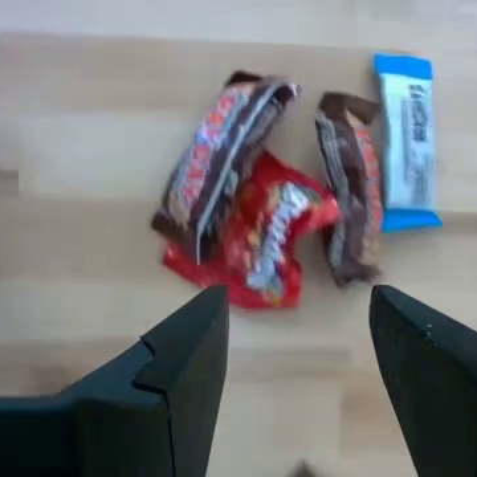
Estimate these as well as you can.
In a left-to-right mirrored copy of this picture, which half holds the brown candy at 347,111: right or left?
Left.
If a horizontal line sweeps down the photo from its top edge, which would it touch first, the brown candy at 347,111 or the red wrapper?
The brown candy.
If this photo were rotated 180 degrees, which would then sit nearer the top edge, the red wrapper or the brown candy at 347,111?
The red wrapper.
